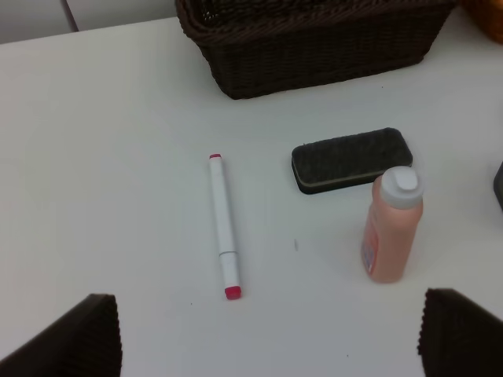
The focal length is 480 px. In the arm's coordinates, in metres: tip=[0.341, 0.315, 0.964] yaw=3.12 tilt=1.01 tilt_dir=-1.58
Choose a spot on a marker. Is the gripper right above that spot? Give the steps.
Marker: at (225, 227)
Going straight down, the gripper lands: below the picture
Offset right in the picture: about -0.036 m
Offset up in the picture: about 0.167 m
Picture right, in the arm's axes = (cos(yaw), sin(yaw)) = (cos(3.12), sin(3.12)) = (-1.000, 0.022)
Picture up, in the arm's axes = (-sin(yaw), cos(yaw)) = (-0.022, -1.000)
Move = offset right * picture right + offset up * picture up = -0.036 * (-1.000, 0.022) + 0.167 * (-0.022, -1.000) = (0.032, -0.168) m
New position = tip + move = (0.341, 0.315) + (0.032, -0.168) = (0.373, 0.147) m
Distance to move = sqrt(0.032^2 + (-0.168)^2) = 0.171 m
Lined up (within 0.02 m)? 0.171 >= 0.02, so no
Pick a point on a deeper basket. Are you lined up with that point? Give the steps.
Deeper basket: at (314, 47)
Going straight down, the gripper lands: below the picture
Offset right in the picture: about 0.055 m
Offset up in the picture: about 0.355 m
Picture right, in the arm's axes = (cos(yaw), sin(yaw)) = (cos(3.12), sin(3.12)) = (-1.000, 0.022)
Picture up, in the arm's axes = (-sin(yaw), cos(yaw)) = (-0.022, -1.000)
Move = offset right * picture right + offset up * picture up = 0.055 * (-1.000, 0.022) + 0.355 * (-0.022, -1.000) = (-0.063, -0.354) m
New position = tip + move = (0.341, 0.315) + (-0.063, -0.354) = (0.278, -0.039) m
Distance to move = sqrt((-0.063)^2 + (-0.354)^2) = 0.360 m
Lined up (within 0.02 m)? 0.360 >= 0.02, so no
